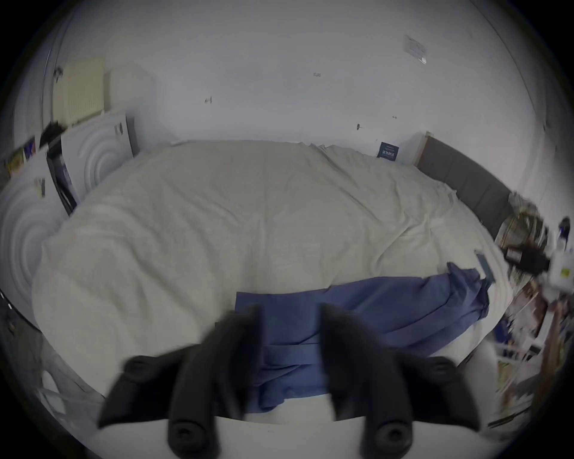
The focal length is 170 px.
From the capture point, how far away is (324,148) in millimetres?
873

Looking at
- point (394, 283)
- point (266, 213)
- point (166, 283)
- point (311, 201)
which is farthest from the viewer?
point (311, 201)

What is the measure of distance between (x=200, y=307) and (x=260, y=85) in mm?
1107

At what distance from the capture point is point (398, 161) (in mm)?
1114

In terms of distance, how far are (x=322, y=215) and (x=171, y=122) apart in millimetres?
1179

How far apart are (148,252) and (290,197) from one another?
372mm

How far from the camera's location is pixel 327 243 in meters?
0.35

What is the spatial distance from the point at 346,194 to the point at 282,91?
792 mm

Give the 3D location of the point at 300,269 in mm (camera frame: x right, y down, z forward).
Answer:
(24, 71, 301)

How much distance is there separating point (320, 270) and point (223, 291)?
174 millimetres

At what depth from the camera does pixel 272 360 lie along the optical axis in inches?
7.14

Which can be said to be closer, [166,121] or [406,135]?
[166,121]

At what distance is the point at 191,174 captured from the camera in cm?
51.1

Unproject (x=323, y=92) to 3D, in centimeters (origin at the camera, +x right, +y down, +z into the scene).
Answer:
(21.9, -83.9, 80.1)

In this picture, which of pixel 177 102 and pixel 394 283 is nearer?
pixel 394 283

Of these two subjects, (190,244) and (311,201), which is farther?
(311,201)

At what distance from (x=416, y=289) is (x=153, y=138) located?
5.178 feet

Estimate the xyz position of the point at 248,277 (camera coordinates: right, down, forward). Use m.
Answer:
(-0.066, 0.080, 0.276)

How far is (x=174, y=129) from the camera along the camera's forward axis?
86.0 cm

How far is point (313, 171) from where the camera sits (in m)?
0.61

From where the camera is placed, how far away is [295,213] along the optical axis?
411 millimetres

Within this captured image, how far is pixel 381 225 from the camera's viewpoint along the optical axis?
0.42 meters

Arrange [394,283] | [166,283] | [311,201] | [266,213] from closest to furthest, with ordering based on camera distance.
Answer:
[166,283] < [394,283] < [266,213] < [311,201]
